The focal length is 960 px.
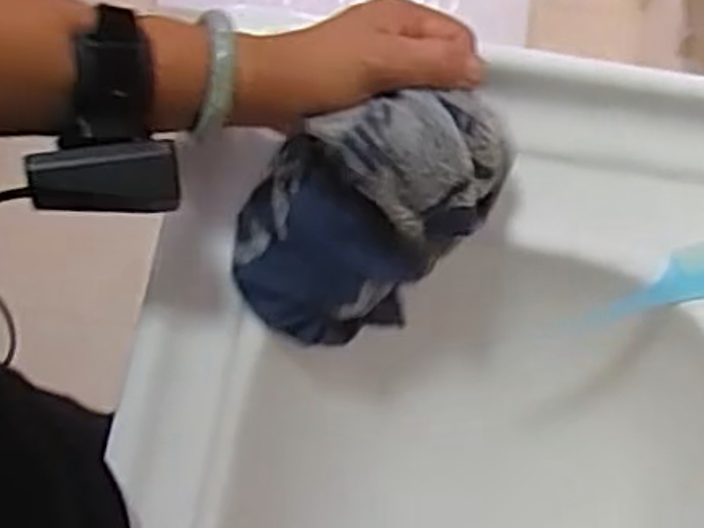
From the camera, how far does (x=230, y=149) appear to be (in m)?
0.585

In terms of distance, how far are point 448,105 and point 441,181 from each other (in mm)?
38

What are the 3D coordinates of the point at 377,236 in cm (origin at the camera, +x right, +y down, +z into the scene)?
(1.4, -1.6, 54.2)

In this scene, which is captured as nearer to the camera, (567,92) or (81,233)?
(567,92)

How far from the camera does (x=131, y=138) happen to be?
46.3cm

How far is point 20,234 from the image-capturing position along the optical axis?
1.281 meters

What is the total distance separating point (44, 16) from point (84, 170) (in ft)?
0.234

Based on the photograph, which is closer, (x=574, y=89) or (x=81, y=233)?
(x=574, y=89)

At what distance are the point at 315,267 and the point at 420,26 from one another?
0.487ft

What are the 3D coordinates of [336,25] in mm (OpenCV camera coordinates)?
(-8, -123, 487)

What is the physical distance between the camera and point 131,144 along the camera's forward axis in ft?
1.515

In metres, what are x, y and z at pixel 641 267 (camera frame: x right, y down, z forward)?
(0.174, 0.002, 0.575)

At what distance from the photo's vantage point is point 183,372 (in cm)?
54.5

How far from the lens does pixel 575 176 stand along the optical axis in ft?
1.923

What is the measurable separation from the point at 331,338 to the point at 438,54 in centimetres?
19.4

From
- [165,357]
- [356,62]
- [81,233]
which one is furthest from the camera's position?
[81,233]

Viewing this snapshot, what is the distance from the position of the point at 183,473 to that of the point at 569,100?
31.2cm

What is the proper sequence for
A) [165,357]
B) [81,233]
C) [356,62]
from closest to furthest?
[356,62] < [165,357] < [81,233]

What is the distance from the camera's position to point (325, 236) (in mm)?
546

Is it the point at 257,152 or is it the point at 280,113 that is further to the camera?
the point at 257,152

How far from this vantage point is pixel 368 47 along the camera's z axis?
472mm

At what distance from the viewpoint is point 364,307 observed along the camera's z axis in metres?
0.547

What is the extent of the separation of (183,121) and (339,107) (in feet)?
0.265
